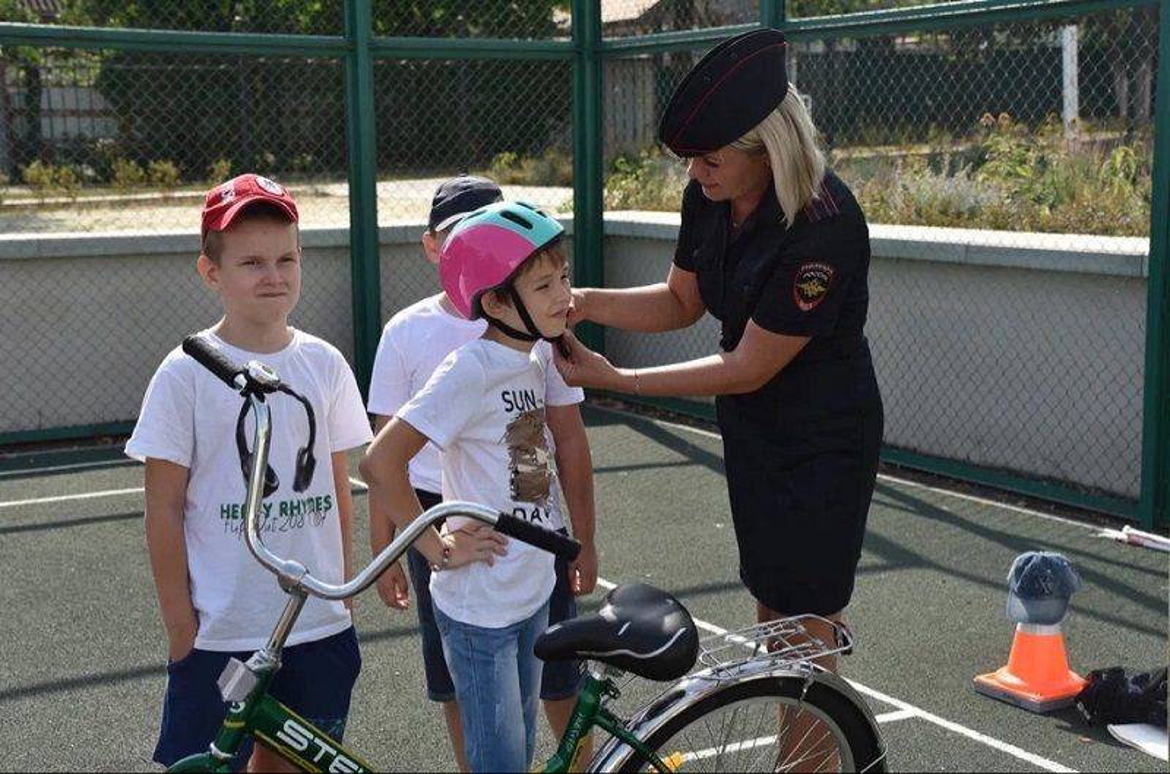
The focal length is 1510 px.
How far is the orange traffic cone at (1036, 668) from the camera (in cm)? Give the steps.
Endpoints: (973, 679), (1085, 679)
Actual size: about 35.6 cm
Size in pixels = 1085 - 973 = 112 px
Distance = focal length * actual size / size in pixels = 1510 * 35.6 / 112 = 480.0 cm
